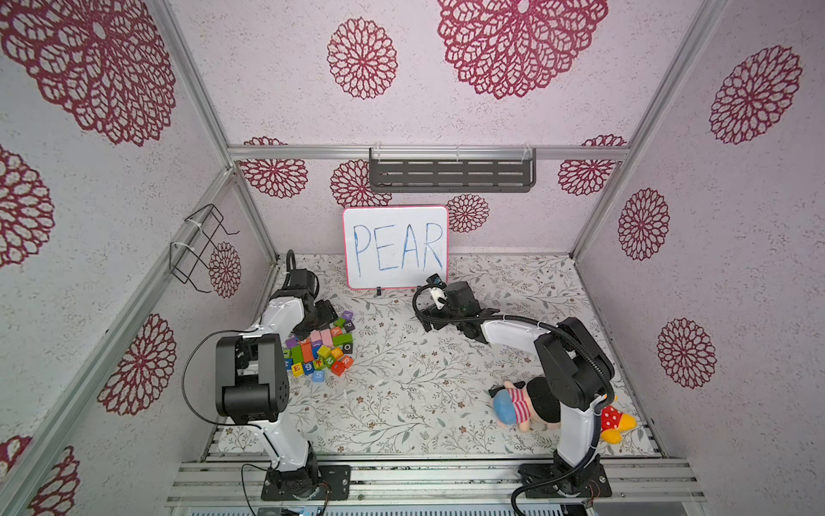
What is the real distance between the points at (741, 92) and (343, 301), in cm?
111.2
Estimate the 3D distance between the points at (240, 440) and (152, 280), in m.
0.445
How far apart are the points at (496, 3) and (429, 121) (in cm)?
28.5
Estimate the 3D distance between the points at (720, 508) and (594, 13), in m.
1.139
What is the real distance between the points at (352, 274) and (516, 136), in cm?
66.2
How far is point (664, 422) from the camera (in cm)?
86.0
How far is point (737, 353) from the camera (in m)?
0.667
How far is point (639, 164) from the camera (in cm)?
94.7
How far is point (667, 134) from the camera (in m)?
0.846
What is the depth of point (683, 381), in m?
0.803
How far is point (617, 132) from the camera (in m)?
0.925
